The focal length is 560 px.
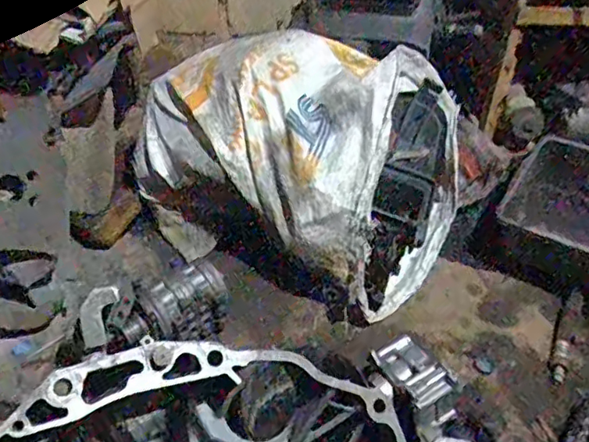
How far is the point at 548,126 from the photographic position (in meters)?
1.237

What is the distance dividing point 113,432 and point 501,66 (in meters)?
0.996

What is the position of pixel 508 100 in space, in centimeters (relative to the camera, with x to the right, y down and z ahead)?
(46.7, -26.4, 123.0)

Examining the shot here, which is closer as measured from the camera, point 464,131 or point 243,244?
point 243,244

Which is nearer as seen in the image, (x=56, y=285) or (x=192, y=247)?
(x=56, y=285)

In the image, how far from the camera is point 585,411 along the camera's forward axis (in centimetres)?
88.2

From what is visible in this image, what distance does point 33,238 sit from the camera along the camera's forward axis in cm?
102.2

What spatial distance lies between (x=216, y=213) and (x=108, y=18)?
430 mm

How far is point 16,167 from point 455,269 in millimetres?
864

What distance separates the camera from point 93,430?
50.2cm

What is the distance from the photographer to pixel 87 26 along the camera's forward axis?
3.321 ft

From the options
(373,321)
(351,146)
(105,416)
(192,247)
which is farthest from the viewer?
(192,247)

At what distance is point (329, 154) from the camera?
937 millimetres

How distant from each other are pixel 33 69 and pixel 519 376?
0.996 m

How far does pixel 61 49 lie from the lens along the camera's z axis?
1016 millimetres

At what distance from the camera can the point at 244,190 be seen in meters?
0.985

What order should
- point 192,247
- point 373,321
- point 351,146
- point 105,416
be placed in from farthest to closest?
point 192,247, point 373,321, point 351,146, point 105,416

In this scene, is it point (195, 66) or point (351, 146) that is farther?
point (195, 66)

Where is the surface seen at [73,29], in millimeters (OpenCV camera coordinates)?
(-391, -340, 998)

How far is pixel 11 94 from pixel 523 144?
1.051 m

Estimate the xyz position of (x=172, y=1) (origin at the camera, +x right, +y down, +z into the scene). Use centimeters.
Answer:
(-28.5, -51.0, 131.0)

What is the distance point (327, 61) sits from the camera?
3.424ft

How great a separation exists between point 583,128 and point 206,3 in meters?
0.906
